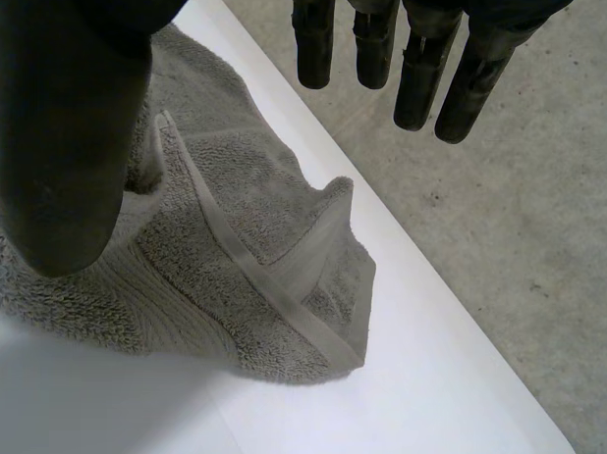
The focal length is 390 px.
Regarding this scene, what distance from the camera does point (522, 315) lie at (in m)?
0.608

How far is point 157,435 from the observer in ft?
0.517

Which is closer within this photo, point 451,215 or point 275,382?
point 275,382

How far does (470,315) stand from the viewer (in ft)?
2.105

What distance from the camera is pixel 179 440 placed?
16.2 cm

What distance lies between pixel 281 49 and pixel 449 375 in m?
0.652

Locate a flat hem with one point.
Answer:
(271, 276)

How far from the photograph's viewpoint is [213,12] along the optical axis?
0.735m

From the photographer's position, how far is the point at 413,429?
29.8 centimetres

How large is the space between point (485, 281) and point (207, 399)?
1.839ft

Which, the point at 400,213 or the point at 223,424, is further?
the point at 400,213

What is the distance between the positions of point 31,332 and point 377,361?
254 mm

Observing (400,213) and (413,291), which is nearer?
(413,291)

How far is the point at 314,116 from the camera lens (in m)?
0.741

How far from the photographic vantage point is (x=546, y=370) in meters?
0.599

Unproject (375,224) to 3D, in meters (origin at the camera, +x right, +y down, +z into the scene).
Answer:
(0.109, -0.005, 0.591)

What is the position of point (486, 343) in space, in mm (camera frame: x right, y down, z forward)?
(284, 181, 602)

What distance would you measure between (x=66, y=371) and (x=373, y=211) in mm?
524
